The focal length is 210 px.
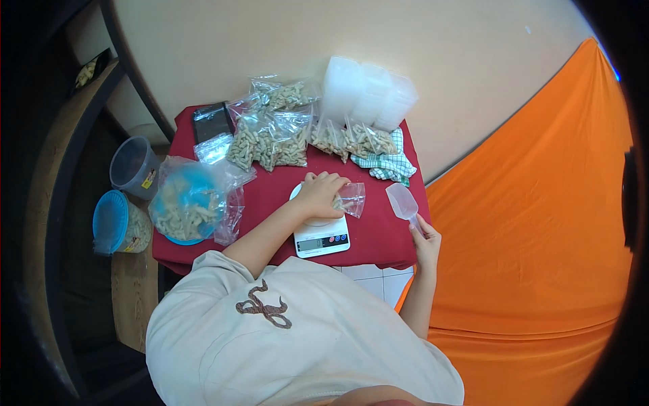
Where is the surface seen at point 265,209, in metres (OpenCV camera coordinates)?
(-0.143, 0.025, 0.518)

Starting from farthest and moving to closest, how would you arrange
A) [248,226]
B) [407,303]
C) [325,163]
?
[325,163] > [248,226] > [407,303]

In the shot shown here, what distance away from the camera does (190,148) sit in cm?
52.0

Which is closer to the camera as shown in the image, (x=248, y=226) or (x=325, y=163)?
(x=248, y=226)

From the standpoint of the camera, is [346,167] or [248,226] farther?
[346,167]

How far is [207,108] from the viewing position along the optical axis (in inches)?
22.13

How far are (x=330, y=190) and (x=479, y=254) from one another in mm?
919

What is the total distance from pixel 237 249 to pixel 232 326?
8.59 inches

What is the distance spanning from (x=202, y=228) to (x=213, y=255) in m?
0.13

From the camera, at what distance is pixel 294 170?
55.6cm

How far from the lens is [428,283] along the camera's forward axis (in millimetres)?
378

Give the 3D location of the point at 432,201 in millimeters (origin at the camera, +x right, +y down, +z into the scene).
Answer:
(698, 13, 1170)

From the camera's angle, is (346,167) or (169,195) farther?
(346,167)

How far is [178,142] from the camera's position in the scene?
0.52 m

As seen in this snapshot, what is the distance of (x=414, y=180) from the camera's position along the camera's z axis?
2.000 ft

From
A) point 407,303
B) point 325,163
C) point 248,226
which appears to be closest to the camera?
point 407,303

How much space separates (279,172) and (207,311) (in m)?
0.42

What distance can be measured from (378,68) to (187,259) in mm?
705

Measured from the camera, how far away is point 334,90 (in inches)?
18.84

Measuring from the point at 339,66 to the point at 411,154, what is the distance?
1.262 ft

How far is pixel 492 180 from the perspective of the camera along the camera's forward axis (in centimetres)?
73.2

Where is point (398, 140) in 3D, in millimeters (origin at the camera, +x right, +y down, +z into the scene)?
(243, -187, 606)

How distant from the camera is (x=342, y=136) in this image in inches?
21.81
